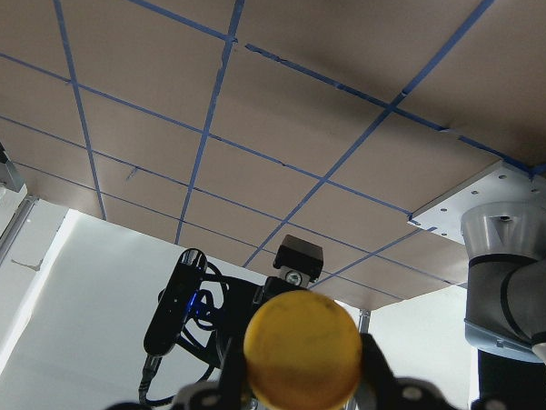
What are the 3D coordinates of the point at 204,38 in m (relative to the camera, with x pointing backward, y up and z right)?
(-0.568, 0.223, -0.092)

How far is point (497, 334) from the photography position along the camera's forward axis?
0.625 meters

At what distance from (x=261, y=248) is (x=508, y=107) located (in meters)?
0.808

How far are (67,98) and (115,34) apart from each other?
0.245 metres

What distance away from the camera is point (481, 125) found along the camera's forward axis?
0.581m

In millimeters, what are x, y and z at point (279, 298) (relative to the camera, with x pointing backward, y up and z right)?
(-149, -33, 2)

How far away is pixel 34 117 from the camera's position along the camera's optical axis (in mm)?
877

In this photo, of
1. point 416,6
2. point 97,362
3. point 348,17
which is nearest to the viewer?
point 416,6

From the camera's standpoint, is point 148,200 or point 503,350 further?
point 148,200

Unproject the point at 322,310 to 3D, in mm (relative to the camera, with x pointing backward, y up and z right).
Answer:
(-142, -35, 16)

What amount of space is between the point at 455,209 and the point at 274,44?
0.447 meters

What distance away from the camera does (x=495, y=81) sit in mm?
512

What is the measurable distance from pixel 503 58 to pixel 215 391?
50.8 centimetres

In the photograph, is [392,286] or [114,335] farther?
[114,335]

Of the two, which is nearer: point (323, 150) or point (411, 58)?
point (411, 58)

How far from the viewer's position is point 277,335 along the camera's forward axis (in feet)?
0.456

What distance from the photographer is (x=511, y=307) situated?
0.602 metres

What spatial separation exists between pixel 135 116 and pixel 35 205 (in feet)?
4.697

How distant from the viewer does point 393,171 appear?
0.728m

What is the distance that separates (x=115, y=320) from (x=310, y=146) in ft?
4.896

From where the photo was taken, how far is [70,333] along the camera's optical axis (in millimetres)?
1820

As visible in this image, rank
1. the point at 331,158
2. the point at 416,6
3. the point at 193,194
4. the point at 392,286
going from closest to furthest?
the point at 416,6 → the point at 331,158 → the point at 193,194 → the point at 392,286

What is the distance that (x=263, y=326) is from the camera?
0.463 feet
